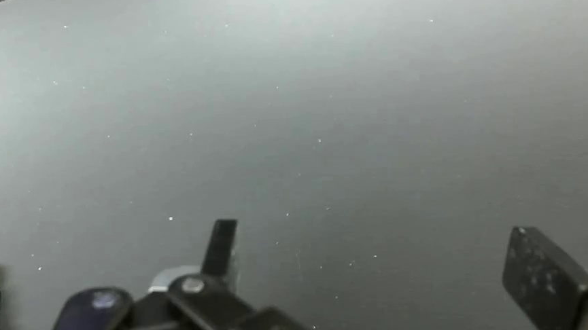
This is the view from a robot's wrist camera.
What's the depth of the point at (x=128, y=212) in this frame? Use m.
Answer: About 0.426m.
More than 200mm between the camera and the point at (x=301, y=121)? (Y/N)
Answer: Y.
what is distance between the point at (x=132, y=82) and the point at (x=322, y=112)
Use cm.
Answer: About 16.1cm.
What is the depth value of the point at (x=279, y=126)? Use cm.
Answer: About 42.8cm.
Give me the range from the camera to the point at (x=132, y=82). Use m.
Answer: About 0.415m.
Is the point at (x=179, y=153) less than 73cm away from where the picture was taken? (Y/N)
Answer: Y.
